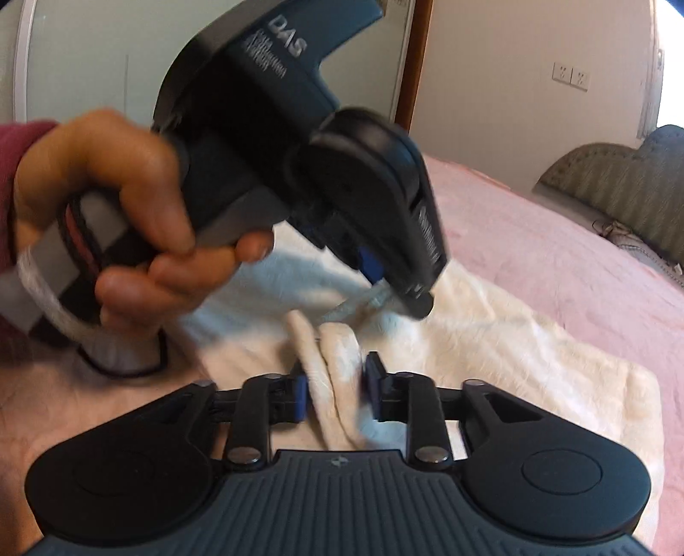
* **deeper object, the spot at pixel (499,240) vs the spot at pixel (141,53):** the spot at pixel (141,53)
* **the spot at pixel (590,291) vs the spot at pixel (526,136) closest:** the spot at pixel (590,291)
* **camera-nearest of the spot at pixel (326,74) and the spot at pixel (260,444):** the spot at pixel (260,444)
